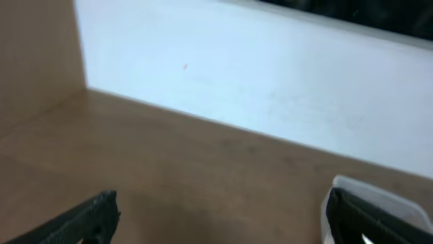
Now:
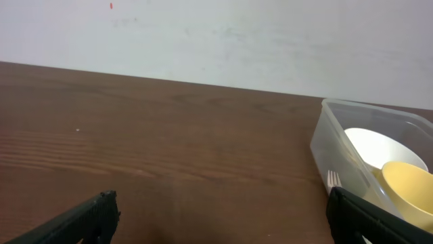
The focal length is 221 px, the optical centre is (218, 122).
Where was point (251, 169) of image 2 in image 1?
[268, 218]
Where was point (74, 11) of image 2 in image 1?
[160, 66]
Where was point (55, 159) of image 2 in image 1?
[140, 185]
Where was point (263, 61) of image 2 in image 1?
[299, 120]
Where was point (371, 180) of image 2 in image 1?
out of view
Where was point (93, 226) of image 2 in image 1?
on the gripper
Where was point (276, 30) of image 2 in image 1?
[314, 99]
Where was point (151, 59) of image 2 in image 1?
[208, 105]
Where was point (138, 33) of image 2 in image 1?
[202, 86]
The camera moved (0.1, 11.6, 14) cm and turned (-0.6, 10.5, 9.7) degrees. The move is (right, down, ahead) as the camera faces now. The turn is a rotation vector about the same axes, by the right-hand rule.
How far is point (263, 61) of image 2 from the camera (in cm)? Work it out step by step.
Match in image 1: (299, 120)
Lens distortion: small
With the camera's turn undone = (299, 120) rotated by (0.6, -10.5, -9.7) degrees = (254, 108)
Disparity in y = 108 − 61 = 47 px
Pixels from centre = 108 − 122 = -14 px
Depth = (focal length × move down − pixels from centre × move ahead) / disparity = (221 × 11.6 − (-14) × 14) / 47 = (2563.6 − (-196)) / 47 = 2759.6 / 47 = 58.7 cm
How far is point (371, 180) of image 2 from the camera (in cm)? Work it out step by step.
Match in image 1: out of view, so can't triangulate
Depth by eye ≈ 23.1 cm
